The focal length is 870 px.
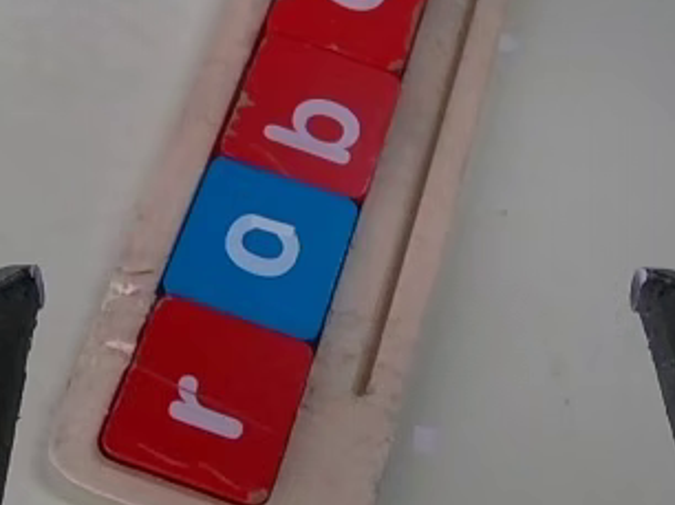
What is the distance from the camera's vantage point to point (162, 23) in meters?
0.192

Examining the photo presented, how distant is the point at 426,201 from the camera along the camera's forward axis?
0.588ft

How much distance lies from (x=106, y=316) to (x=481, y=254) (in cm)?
7.6

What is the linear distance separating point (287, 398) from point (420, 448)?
2.8cm

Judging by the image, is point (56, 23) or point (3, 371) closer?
point (3, 371)

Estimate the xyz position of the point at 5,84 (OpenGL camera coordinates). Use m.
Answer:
(-0.071, 0.036, -0.181)

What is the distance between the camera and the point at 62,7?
7.49 inches

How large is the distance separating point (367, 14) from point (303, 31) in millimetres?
15

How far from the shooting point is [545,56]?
0.664 feet

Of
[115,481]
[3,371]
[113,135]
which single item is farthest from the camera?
[113,135]

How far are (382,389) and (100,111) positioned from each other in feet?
0.272

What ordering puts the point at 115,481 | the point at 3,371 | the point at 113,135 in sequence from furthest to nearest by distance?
the point at 113,135 → the point at 115,481 → the point at 3,371

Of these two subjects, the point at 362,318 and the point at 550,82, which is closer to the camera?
the point at 362,318

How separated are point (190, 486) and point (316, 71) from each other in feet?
0.285

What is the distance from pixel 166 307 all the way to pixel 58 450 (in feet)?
0.104

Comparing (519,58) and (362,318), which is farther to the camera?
(519,58)

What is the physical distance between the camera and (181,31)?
0.192 m

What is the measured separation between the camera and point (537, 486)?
0.166 metres

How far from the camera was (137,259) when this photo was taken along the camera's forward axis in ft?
0.542

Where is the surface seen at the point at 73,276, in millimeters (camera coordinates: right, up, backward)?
(-52, -5, -167)

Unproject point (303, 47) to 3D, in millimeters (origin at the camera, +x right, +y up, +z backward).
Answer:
(-7, 43, -183)

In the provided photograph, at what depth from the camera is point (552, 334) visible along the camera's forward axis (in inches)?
7.00

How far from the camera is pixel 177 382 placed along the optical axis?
15.4cm
